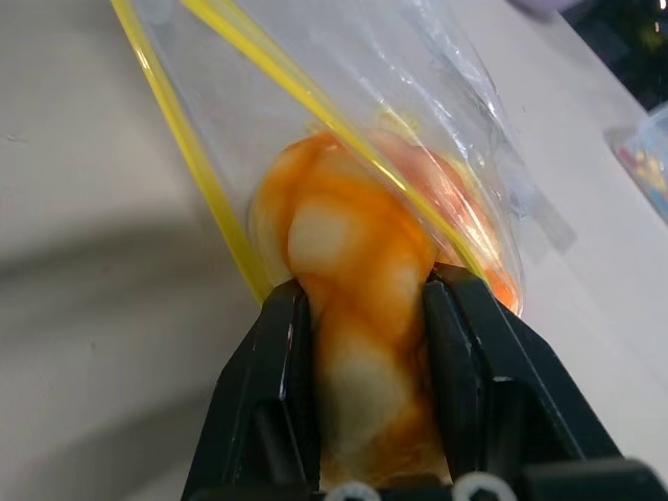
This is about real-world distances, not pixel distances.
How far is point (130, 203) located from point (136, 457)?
0.187ft

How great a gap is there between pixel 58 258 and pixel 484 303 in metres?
0.09

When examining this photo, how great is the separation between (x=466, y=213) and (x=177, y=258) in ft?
0.23

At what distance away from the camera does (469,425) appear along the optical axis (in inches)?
2.46

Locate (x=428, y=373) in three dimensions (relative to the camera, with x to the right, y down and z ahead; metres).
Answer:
(0.017, 0.022, 0.072)

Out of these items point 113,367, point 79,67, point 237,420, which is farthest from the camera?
point 79,67

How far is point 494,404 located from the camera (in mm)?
61

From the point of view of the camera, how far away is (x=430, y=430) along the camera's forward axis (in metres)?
0.07

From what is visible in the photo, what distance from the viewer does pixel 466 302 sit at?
0.233 ft

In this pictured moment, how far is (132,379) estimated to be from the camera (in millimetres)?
82

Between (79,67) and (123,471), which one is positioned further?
(79,67)

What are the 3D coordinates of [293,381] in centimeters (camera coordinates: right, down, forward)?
(-0.6, 2.1, 6.4)

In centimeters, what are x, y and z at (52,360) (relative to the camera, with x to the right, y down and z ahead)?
(-5.3, 2.1, 7.7)

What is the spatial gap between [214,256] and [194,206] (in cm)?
1.6

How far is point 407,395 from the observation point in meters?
0.07

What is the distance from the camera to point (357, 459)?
0.231 feet

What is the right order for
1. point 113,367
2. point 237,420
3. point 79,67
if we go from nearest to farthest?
point 237,420 → point 113,367 → point 79,67

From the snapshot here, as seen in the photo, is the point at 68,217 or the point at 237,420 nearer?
the point at 237,420

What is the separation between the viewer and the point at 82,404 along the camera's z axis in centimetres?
7.6

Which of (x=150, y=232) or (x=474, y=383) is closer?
(x=474, y=383)

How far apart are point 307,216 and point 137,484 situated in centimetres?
5.9

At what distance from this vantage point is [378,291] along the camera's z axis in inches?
2.86
